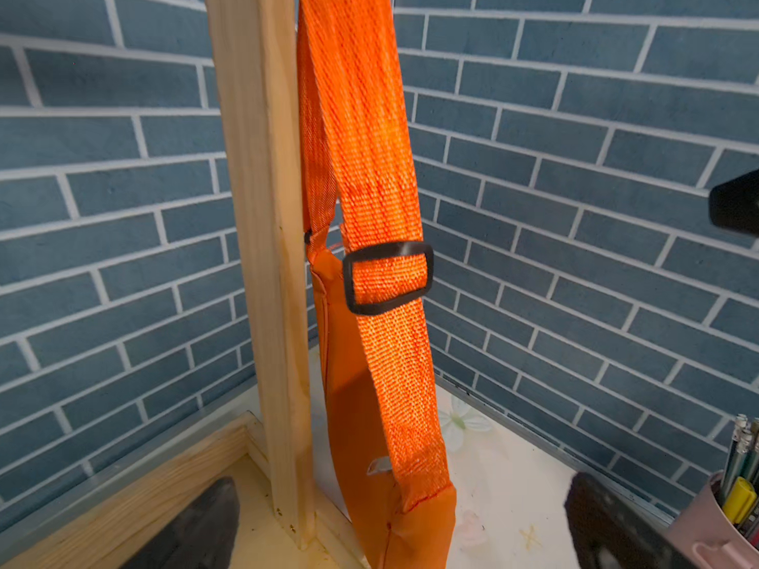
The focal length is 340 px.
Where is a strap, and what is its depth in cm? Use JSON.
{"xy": [354, 115], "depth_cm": 10.0}
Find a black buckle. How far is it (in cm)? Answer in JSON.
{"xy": [391, 249], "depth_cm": 10.8}
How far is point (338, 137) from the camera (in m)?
0.100
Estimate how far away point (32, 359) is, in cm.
31.3
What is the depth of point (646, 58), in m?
0.333
